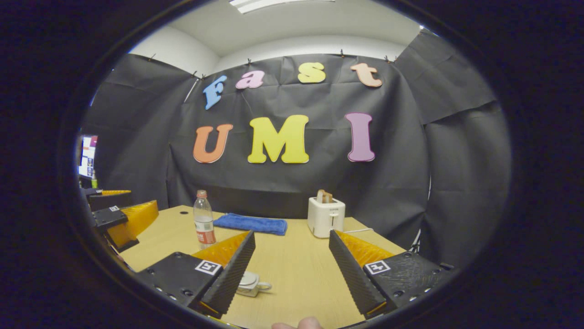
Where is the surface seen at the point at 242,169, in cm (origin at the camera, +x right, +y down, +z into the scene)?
(-30.0, 0.7, 81.5)

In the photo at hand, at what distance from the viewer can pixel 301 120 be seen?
797mm

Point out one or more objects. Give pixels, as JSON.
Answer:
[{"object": "handle", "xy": [252, 283]}]

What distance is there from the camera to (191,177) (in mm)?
823

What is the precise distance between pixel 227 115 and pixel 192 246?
35.99 inches

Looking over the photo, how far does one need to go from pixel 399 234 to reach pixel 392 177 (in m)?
0.398

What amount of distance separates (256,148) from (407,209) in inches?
38.03

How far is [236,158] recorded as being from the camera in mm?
827

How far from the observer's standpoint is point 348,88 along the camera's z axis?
74.7 centimetres

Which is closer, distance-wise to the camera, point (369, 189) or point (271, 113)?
point (369, 189)

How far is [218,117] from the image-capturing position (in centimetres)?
89.0

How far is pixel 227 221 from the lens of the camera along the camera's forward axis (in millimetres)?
594

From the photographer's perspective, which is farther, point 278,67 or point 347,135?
point 278,67

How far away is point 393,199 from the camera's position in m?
0.649

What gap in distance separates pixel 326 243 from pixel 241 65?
1.571 m

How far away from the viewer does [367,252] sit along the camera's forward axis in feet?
0.287

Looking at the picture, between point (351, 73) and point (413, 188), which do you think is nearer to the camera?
point (413, 188)

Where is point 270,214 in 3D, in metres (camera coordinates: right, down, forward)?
(-0.137, 0.299, 0.787)
